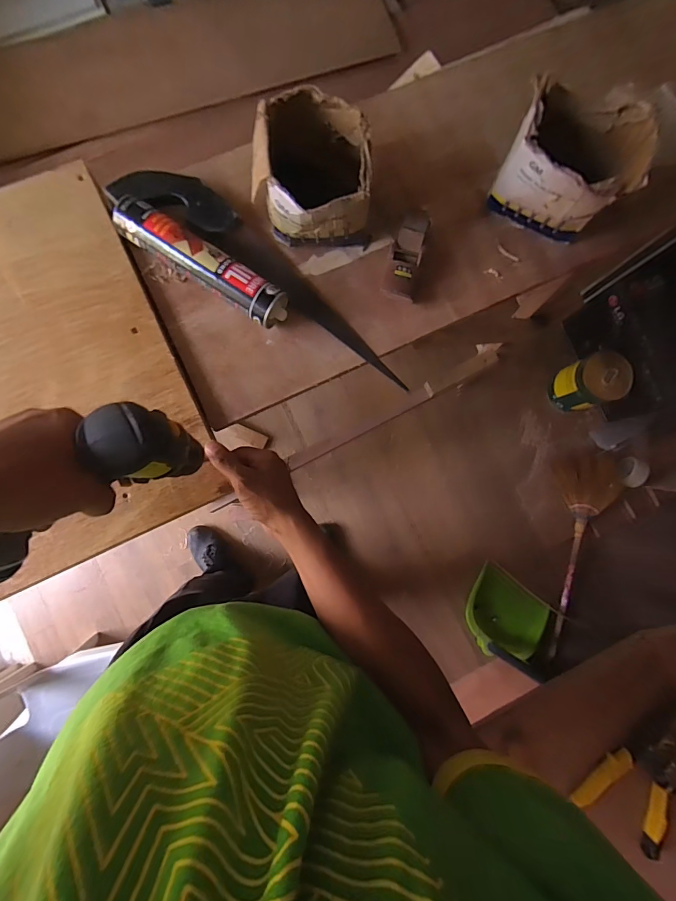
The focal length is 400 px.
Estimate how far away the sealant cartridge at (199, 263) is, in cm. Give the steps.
Edges: (112, 206), (287, 316)
True span ≈ 24.8 cm
Apparent span = sqrt((287 - 112)^2 + (316 - 206)^2) = 207 px
Depth = focal length * true span / apparent span = 400 * 24.8 / 207 = 47.9 cm
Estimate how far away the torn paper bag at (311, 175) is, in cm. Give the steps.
Edges: (309, 84), (309, 245)
True span ≈ 19.0 cm
Apparent span = 245 - 84 = 161 px
Depth = focal length * true span / apparent span = 400 * 19.0 / 161 = 47.2 cm
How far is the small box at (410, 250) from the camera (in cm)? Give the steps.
Edges: (418, 211), (400, 297)
True span ≈ 11.1 cm
Apparent span = sqrt((418 - 400)^2 + (297 - 211)^2) = 88 px
Depth = focal length * true span / apparent span = 400 * 11.1 / 88 = 50.5 cm
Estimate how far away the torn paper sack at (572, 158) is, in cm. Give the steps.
Edges: (620, 87), (554, 241)
True span ≈ 20.4 cm
Apparent span = sqrt((620 - 554)^2 + (241 - 87)^2) = 168 px
Depth = focal length * true span / apparent span = 400 * 20.4 / 168 = 48.6 cm
